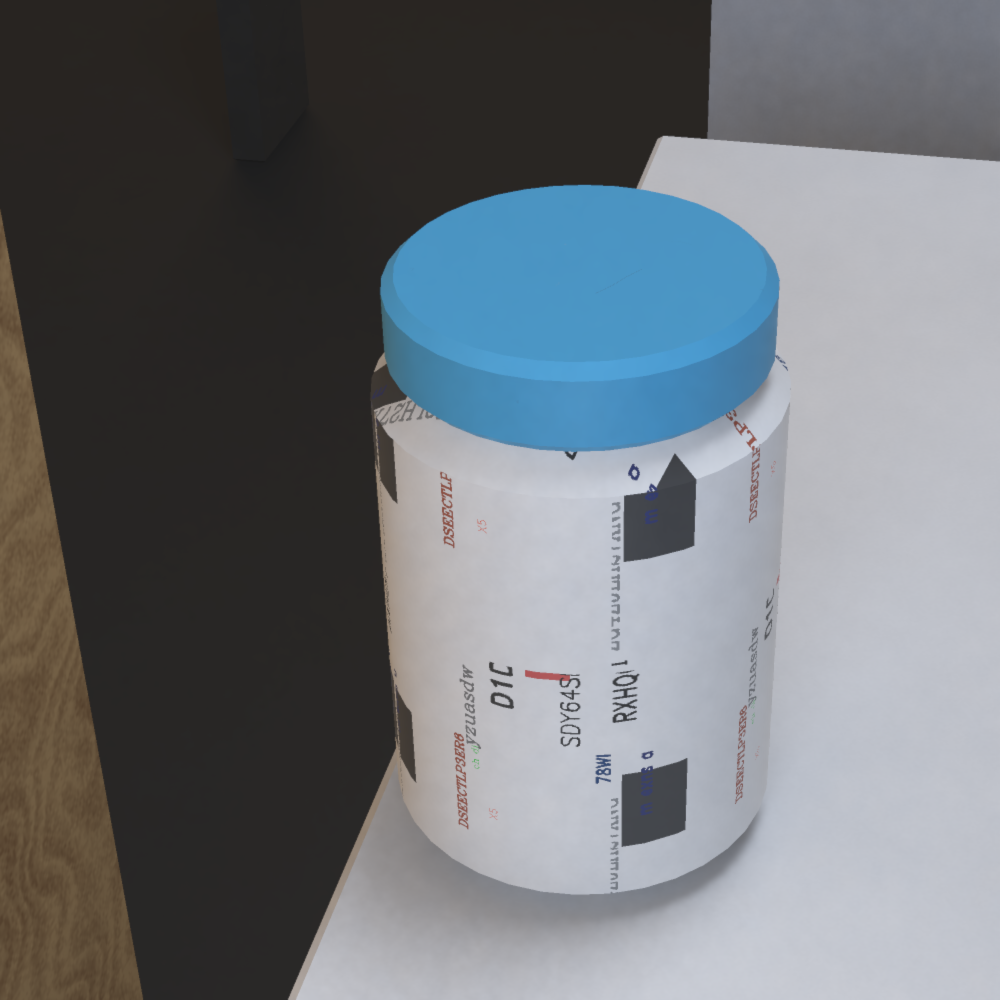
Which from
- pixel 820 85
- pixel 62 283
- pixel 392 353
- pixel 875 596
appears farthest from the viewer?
pixel 62 283

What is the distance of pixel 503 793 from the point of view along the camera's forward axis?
1.097ft

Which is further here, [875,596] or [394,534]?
[875,596]

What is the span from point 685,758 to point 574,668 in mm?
29

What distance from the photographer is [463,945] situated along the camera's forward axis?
0.343 m

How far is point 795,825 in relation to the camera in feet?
1.194

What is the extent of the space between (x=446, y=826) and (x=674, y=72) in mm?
2464

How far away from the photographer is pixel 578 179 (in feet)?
8.087

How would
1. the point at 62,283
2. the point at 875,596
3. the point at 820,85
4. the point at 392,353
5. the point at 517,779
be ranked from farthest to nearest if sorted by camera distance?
the point at 62,283, the point at 820,85, the point at 875,596, the point at 517,779, the point at 392,353

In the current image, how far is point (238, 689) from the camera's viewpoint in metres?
1.695

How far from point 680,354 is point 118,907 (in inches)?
24.70

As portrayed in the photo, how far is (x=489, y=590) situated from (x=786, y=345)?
0.684 feet

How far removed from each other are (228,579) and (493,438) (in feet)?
5.059

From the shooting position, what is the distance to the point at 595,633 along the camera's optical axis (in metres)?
0.312

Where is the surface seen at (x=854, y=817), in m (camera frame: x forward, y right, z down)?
(0.365, 0.062, 0.056)

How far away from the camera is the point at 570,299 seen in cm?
30.6

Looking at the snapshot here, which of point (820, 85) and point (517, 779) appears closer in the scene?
point (517, 779)

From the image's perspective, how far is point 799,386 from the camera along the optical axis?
485 mm

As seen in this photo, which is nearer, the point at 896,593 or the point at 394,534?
the point at 394,534

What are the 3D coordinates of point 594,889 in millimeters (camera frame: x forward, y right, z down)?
(342, 16, 64)

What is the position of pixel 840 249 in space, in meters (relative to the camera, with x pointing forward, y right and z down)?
(0.541, 0.089, -0.065)

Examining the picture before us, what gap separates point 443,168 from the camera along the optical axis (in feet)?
8.203

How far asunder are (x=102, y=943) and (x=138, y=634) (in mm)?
924
